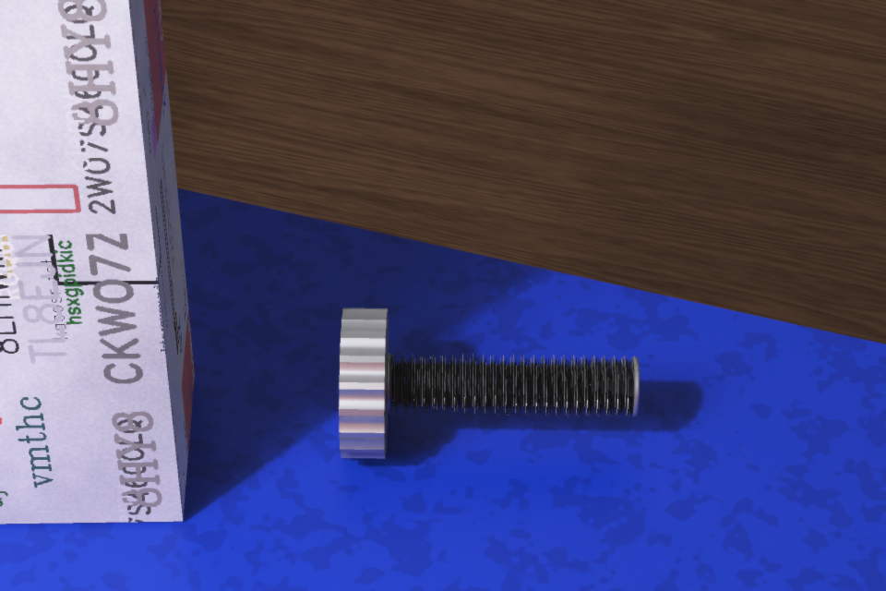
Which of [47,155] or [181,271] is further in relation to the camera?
[181,271]

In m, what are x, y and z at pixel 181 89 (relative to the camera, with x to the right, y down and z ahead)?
(-0.242, -0.191, 2.053)

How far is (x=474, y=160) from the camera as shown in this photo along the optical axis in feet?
6.50

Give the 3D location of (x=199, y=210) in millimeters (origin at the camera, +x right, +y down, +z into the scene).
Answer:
(-71, -25, 644)

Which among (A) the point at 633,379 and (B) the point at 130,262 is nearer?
(B) the point at 130,262

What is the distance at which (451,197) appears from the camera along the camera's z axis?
1941mm

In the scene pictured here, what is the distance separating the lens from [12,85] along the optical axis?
462mm

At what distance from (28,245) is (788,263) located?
1441 mm

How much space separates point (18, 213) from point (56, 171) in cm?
1.5

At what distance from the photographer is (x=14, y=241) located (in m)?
0.49

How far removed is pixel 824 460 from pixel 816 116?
1492 millimetres

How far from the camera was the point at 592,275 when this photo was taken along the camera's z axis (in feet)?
6.12

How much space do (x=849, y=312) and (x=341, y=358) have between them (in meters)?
1.34

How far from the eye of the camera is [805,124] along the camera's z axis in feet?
6.63

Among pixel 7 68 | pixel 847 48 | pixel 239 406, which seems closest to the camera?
pixel 7 68

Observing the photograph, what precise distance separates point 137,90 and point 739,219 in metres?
1.49

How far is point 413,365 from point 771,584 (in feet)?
0.34

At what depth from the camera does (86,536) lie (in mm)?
551

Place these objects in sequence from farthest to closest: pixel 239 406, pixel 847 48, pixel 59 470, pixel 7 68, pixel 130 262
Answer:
pixel 847 48 > pixel 239 406 > pixel 59 470 > pixel 130 262 > pixel 7 68

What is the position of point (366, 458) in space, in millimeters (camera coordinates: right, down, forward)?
(-19, 41, 561)

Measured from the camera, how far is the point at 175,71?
6.801 feet

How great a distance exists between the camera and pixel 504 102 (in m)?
2.04

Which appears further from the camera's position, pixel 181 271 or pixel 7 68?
pixel 181 271
